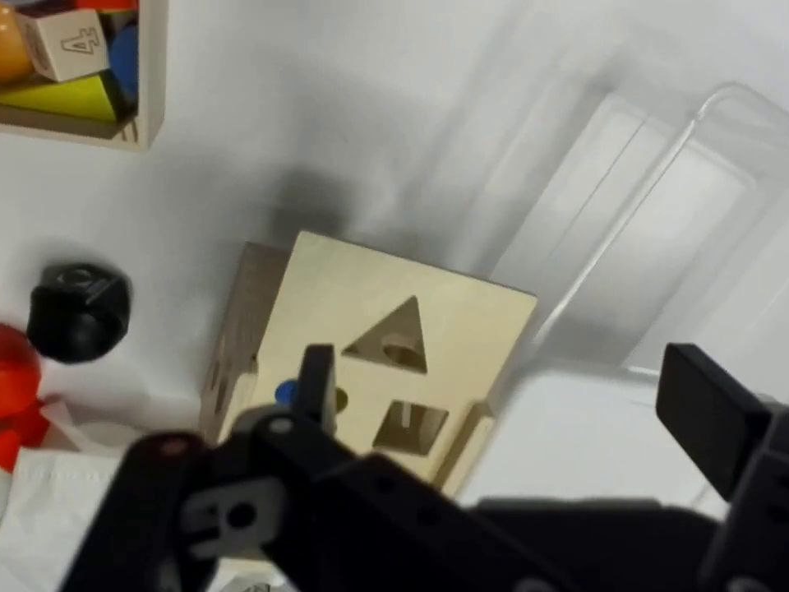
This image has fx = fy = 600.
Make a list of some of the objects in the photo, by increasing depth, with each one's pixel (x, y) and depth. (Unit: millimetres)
1. wooden number block: [64, 46]; 292 mm
2. wooden shape sorter box: [422, 349]; 302 mm
3. black round object: [80, 312]; 358 mm

